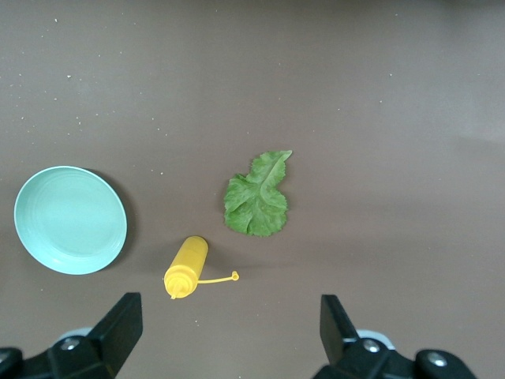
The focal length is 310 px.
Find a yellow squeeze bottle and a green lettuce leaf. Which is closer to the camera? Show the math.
Yellow squeeze bottle: at (187, 267), depth ≈ 43.4 cm
Green lettuce leaf: at (257, 197), depth ≈ 54.1 cm
Comparison: 43.4 < 54.1
Answer: yellow squeeze bottle
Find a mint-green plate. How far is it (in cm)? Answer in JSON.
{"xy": [69, 219], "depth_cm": 55.5}
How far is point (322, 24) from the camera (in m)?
0.498
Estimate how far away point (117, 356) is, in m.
0.123
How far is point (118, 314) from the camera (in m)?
0.126
